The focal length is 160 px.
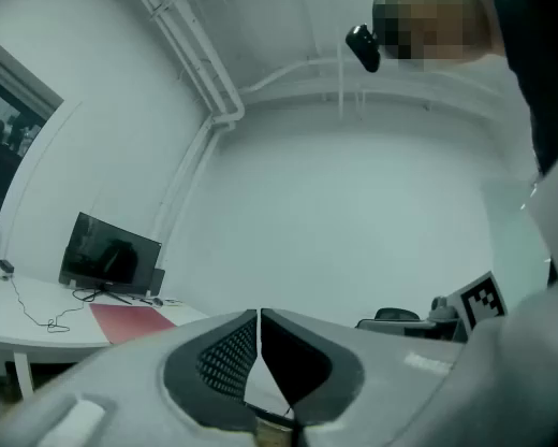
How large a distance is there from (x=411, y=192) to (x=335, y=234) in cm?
84.1

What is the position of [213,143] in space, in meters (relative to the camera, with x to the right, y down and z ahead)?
(-0.783, -0.985, 1.765)

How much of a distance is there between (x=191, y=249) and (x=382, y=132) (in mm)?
2464

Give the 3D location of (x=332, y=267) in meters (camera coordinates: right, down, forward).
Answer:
(0.416, 0.334, 1.216)

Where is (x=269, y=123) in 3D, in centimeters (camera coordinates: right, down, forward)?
(-10.1, -134.9, 198.8)

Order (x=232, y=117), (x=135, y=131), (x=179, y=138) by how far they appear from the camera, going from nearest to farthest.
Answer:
(x=135, y=131)
(x=179, y=138)
(x=232, y=117)

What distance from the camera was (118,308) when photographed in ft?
2.021

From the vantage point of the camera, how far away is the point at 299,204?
1461 millimetres

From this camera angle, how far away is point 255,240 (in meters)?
1.421

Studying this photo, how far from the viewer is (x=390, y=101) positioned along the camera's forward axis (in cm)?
176.7

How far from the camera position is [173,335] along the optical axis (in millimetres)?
57

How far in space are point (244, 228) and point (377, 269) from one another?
1.180m

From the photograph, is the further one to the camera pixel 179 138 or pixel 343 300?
pixel 179 138

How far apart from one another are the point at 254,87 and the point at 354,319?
2401 millimetres

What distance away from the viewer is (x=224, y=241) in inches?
58.29

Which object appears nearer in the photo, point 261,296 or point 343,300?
point 343,300

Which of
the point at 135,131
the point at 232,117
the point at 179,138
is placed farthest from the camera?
the point at 232,117

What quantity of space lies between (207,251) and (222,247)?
17.2cm

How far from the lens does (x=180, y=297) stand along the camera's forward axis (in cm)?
134.4

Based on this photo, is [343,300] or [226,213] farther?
[226,213]

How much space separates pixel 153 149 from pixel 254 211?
1.087 metres

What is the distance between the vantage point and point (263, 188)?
1.607 meters

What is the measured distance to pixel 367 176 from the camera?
1.423 metres
